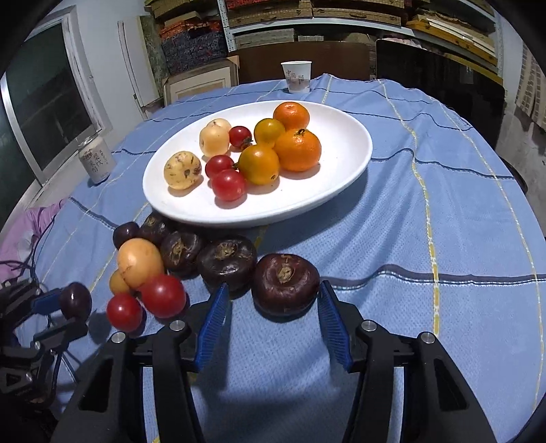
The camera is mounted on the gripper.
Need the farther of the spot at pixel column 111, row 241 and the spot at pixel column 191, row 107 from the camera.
spot at pixel column 191, row 107
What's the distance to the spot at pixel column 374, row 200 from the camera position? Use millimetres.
171
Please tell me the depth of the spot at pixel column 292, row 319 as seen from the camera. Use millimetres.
123
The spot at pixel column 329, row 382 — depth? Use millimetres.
93
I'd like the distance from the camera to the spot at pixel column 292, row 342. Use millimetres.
113
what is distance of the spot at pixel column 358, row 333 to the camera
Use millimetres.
72
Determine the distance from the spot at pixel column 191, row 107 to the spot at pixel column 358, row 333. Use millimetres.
640
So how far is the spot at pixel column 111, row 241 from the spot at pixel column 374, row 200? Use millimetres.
284
